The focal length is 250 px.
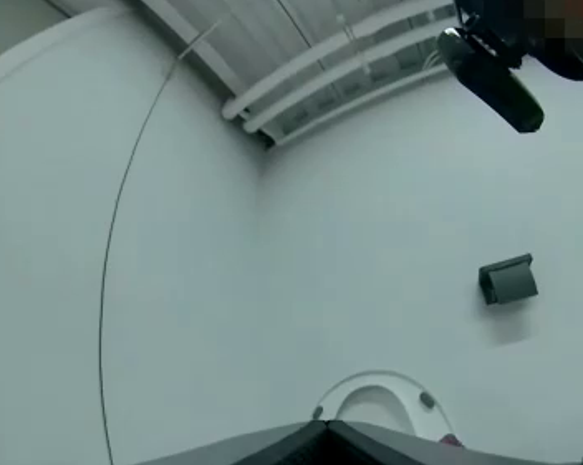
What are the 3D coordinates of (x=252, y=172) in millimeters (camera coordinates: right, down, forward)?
(-281, -435, 1861)

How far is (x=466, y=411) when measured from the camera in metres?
0.525

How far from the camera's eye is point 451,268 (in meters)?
0.814

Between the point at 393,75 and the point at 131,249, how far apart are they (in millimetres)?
2110

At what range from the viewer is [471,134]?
109.2 centimetres

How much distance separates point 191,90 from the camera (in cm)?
162.2

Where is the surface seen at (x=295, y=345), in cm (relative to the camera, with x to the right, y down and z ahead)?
(1.1, 49.0, 101.9)

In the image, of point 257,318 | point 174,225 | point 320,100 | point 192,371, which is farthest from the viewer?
point 320,100

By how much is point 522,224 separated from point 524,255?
21.8cm

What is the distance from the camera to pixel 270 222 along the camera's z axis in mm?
1585

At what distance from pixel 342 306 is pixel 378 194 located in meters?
0.592

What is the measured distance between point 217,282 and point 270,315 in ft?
1.003

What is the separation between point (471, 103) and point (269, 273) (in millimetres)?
1515

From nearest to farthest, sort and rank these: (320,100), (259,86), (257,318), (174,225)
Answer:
(174,225)
(257,318)
(259,86)
(320,100)

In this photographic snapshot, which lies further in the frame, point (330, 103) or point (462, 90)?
point (330, 103)

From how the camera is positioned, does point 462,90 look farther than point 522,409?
Yes

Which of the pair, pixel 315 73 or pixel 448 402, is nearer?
pixel 448 402

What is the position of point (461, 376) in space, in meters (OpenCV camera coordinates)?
(0.545, 0.439, 0.596)

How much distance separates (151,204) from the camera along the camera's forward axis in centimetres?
101.7

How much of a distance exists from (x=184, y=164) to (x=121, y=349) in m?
0.946

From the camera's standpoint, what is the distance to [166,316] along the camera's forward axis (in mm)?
844

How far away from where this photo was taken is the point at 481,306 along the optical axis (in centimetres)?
67.9

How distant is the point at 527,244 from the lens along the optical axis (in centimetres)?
68.9
